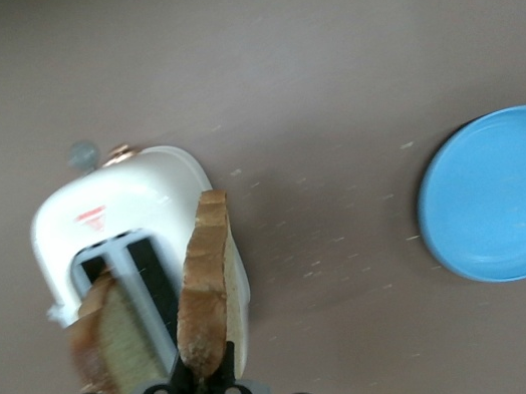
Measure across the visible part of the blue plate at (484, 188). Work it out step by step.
Real span ≈ 18.8 cm
Edges: (483, 116), (483, 280)
Apparent span = 280 - 116 = 164 px
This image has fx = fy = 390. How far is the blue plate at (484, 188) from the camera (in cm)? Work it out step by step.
Depth = focal length * real span / apparent span = 390 * 18.8 / 164 = 44.7 cm
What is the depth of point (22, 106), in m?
0.437
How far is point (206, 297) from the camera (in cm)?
13.2
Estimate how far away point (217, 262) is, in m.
0.146
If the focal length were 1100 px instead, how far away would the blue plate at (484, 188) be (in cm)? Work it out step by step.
Depth = focal length * real span / apparent span = 1100 * 18.8 / 164 = 126.1 cm
